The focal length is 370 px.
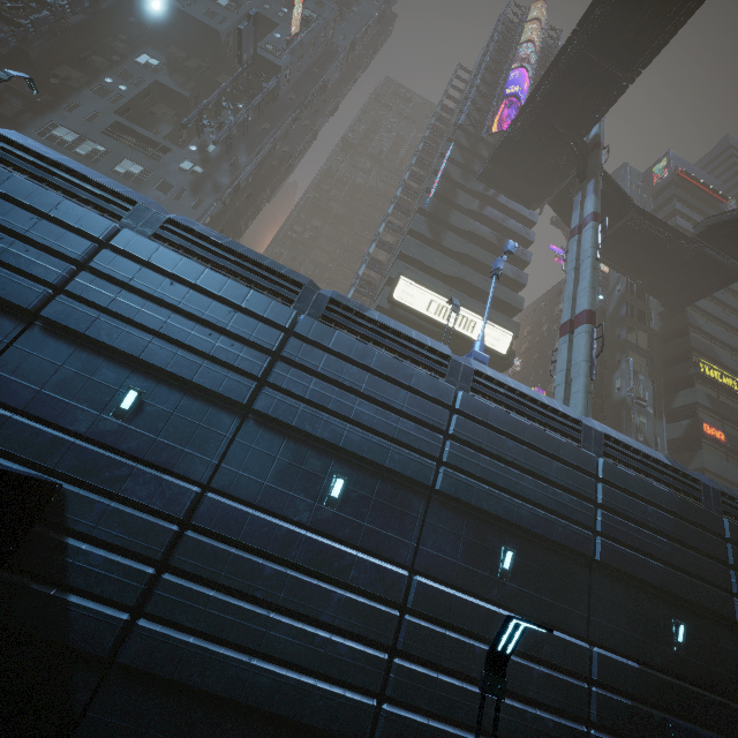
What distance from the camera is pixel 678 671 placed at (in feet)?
38.0

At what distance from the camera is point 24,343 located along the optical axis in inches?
374

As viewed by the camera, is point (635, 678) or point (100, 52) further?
point (100, 52)

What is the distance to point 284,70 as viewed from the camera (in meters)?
35.2

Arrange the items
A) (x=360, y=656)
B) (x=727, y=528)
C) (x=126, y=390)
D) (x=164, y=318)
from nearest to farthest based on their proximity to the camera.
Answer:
1. (x=360, y=656)
2. (x=126, y=390)
3. (x=164, y=318)
4. (x=727, y=528)

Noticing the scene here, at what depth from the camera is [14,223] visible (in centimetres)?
1037

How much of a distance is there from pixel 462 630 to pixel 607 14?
119 feet

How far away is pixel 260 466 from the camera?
1011 cm

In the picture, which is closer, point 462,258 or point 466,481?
point 466,481

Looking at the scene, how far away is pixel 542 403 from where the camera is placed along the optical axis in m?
14.4

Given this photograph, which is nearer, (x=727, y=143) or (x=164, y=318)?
(x=164, y=318)

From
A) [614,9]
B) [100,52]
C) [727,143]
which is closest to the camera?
[614,9]

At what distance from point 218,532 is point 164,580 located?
1416mm

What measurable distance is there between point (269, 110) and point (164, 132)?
9.95m

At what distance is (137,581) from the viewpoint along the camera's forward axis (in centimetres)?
821

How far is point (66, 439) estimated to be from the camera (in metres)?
8.80

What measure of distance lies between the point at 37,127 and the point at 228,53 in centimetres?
1919

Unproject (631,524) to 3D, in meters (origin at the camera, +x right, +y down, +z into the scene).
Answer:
(9.23, 5.46, 12.98)

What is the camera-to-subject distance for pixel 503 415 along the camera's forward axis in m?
13.0

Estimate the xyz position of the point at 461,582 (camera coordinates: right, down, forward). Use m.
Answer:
(2.66, 6.14, 10.59)

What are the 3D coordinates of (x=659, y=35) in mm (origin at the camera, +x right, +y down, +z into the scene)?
(19182, -22080, 24406)

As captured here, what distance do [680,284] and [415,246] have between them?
85.9 ft

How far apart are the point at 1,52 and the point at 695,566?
166 ft
